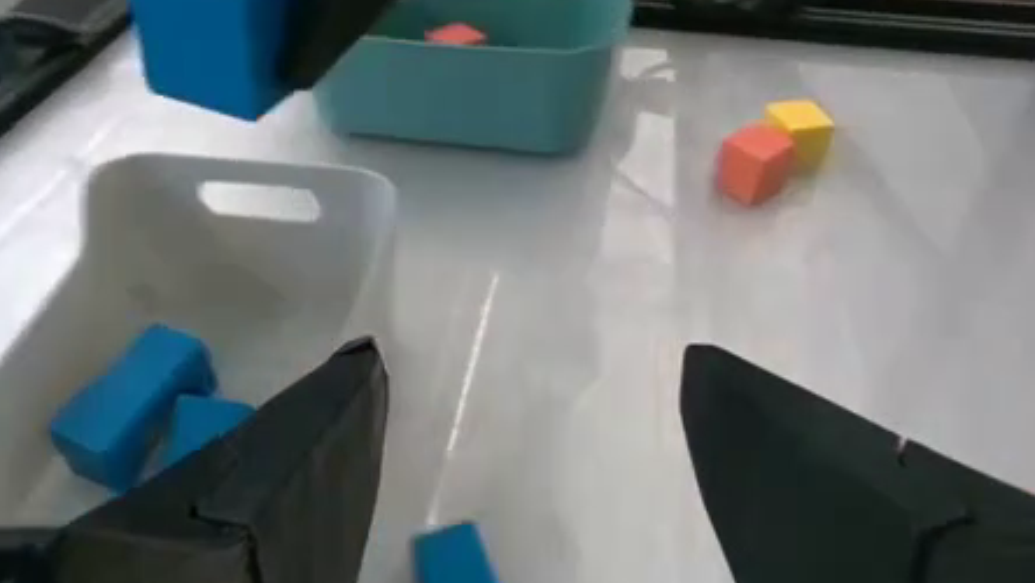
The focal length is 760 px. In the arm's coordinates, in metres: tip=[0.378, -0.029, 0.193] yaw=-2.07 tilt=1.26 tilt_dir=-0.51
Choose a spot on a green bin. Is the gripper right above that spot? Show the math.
Green bin: at (486, 82)
Spot straight below the gripper: below the image
Offset right in the image ≈ 0.001 m
Offset up in the image ≈ 0.330 m
Image right, in the arm's axes = (cos(yaw), sin(yaw)) = (cos(-2.07), sin(-2.07)) = (-0.479, -0.878)
Image up, in the arm's axes = (-sin(yaw), cos(yaw)) = (0.878, -0.479)
Move = offset right * image right + offset up * image up = 0.001 * (-0.479, -0.878) + 0.330 * (0.878, -0.479) = (0.289, -0.159) m
New position = tip + move = (0.378, -0.029) + (0.289, -0.159) = (0.667, -0.188) m
Distance to move = sqrt(0.289^2 + (-0.159)^2) = 0.330 m
Lined up (within 0.02 m)? 0.330 >= 0.02, so no
